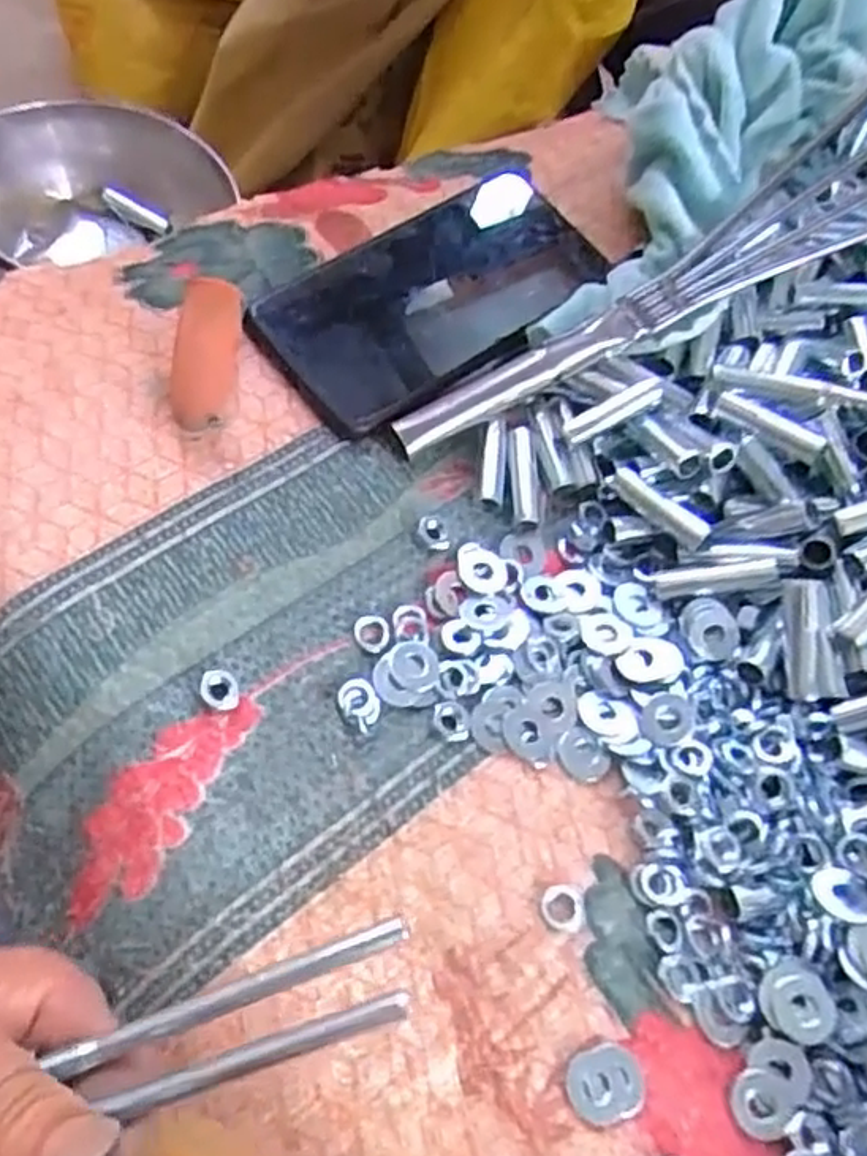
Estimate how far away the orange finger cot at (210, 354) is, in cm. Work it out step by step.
Edges: (214, 277), (198, 432)
Physical span parallel to the image plane: about 6.2 cm
Apparent span = sqrt((214 - 198)^2 + (432 - 277)^2) = 156 px
Focal length: about 930 px
Distance from the camera = focal length * physical span / apparent span = 930 * 6.2 / 156 = 37.0 cm
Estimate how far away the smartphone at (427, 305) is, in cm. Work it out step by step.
Edges: (287, 379), (568, 221)
Physical span parallel to the image plane: about 13.9 cm
Apparent span = sqrt((568 - 287)^2 + (379 - 221)^2) = 322 px
Distance from the camera = focal length * physical span / apparent span = 930 * 13.9 / 322 = 40.1 cm
